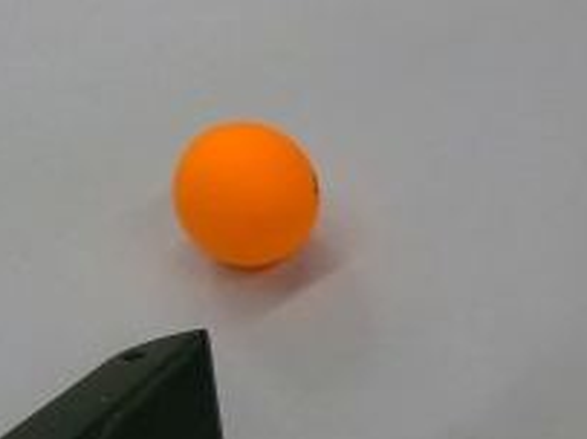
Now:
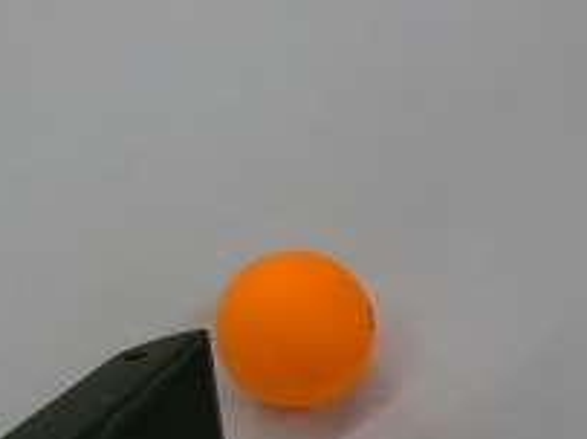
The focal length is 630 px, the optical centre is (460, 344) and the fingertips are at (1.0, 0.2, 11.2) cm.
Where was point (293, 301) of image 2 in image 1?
[244, 165]
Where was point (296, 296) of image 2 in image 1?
[247, 161]
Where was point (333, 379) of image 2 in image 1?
[283, 244]
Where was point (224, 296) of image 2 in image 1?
[181, 163]
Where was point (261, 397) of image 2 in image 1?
[217, 256]
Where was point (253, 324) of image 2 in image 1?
[208, 192]
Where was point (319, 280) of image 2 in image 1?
[269, 152]
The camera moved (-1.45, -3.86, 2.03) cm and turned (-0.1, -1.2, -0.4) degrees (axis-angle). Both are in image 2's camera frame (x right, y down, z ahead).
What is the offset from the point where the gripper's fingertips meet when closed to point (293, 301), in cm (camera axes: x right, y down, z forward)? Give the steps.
Match in image 1: (244, 165)
Lens distortion: small
Without the rotation = (244, 165) rotated by (0.1, 1.2, 0.4) degrees = (260, 164)
Shift in y = 164 - 301 = -137 px
Pixels from centre = 164 - 344 = -180 px
Depth = (focal length · move down - pixels from centre · move ahead) / shift = (630 · (-3.86) - (-180) · 2.03) / (-137) = (-2431.8 - (-365.4)) / (-137) = -2066.4 / (-137) = 15.1 cm
Right of the camera = (x - centre x) · depth / focal length = (293 - 460) · 15.1 / 630 = -4.0 cm
Down from the camera = (y - centre y) · depth / focal length = (301 - 344) · 15.1 / 630 = -1.0 cm
From the fingertips = (right, down, depth) - fingertips = (-4.0, -1.0, 15.1) - (1.0, 0.2, 11.2) = (-5.0, -1.2, 3.9) cm
Would closing now pinch that exact spot? no
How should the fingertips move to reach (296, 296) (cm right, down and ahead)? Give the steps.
Match in image 1: (247, 161)
Lens distortion: small
Without the rotation = (247, 161) rotated by (0.1, 1.2, 0.4) degrees = (263, 160)
Shift in y = 160 - 296 = -136 px
Pixels from centre = 160 - 344 = -184 px
Depth = (focal length · move down - pixels from centre · move ahead) / shift = (630 · (-3.86) - (-184) · 2.03) / (-136) = (-2431.8 - (-373.52)) / (-136) = -2058.28 / (-136) = 15.1 cm
Right of the camera = (x - centre x) · depth / focal length = (296 - 460) · 15.1 / 630 = -3.9 cm
Down from the camera = (y - centre y) · depth / focal length = (296 - 344) · 15.1 / 630 = -1.2 cm
From the fingertips = (right, down, depth) - fingertips = (-3.9, -1.2, 15.1) - (1.0, 0.2, 11.2) = (-4.9, -1.4, 3.9) cm
Would closing now pinch that exact spot? no
